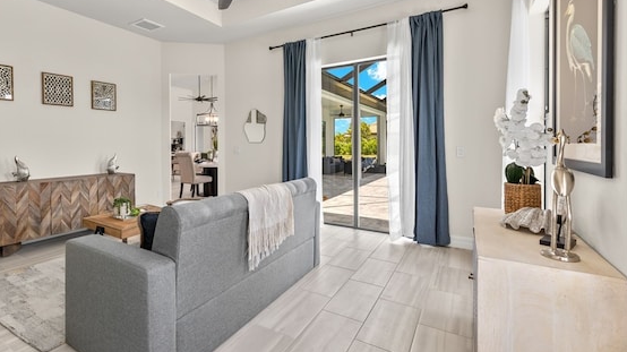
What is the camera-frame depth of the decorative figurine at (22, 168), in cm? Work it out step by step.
Opposite edges: (16, 156), (16, 181)
Physical span across the view ≈ 28.1 cm
Span in pixels = 181 - 156 = 25 px
Focal length ≈ 310 px
Depth = focal length * physical span / span in pixels = 310 * 28.1 / 25 = 348.4 cm
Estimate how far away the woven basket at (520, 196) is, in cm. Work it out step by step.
Opposite edges: (503, 197), (541, 197)
Physical span across the view ≈ 22.1 cm
Span in pixels = 541 - 503 = 38 px
Depth = focal length * physical span / span in pixels = 310 * 22.1 / 38 = 180.3 cm
